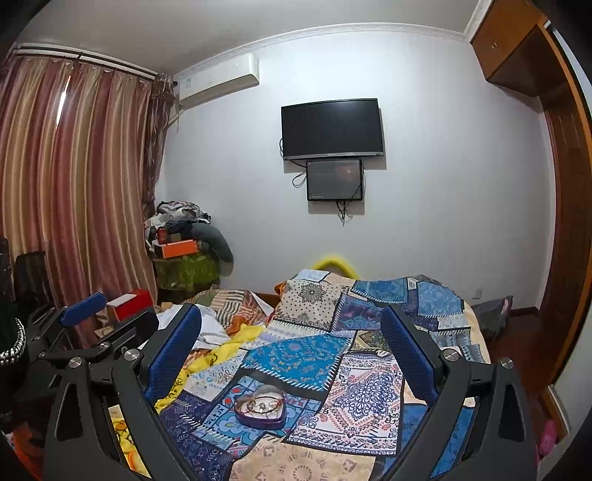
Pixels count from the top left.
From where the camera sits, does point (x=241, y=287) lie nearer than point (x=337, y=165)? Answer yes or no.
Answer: no
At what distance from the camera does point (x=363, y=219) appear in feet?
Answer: ~5.1 ft
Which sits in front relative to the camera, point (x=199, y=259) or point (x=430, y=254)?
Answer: point (x=430, y=254)
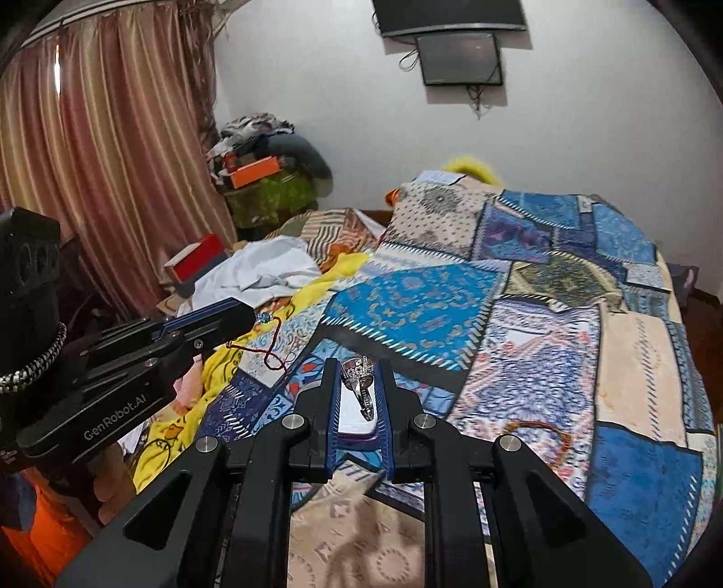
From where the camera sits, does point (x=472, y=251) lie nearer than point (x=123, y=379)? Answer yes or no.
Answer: no
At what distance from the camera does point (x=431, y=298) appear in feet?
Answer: ~1.3 ft
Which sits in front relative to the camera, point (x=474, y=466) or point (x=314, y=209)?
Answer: point (x=474, y=466)
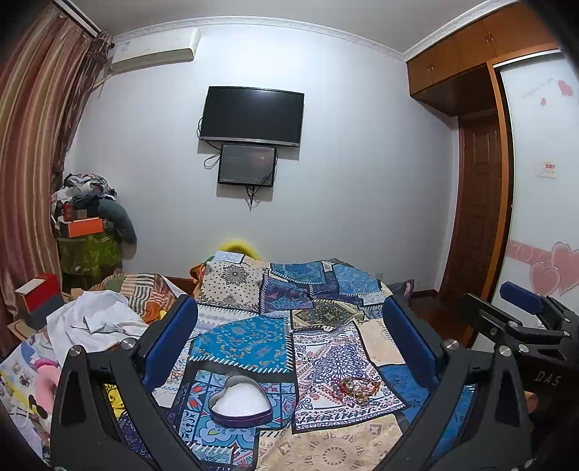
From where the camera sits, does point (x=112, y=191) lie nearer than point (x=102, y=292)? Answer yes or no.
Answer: no
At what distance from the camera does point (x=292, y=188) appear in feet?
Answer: ~5.3 ft
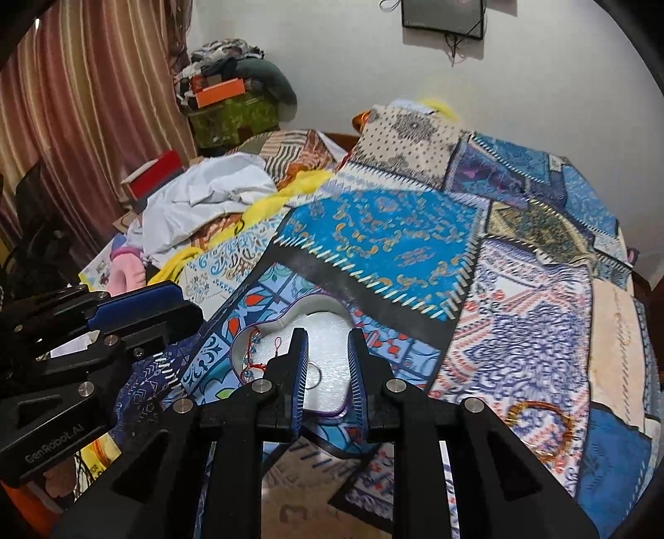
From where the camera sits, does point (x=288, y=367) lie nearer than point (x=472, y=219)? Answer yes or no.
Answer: yes
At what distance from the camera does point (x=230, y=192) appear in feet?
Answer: ~2.1 ft
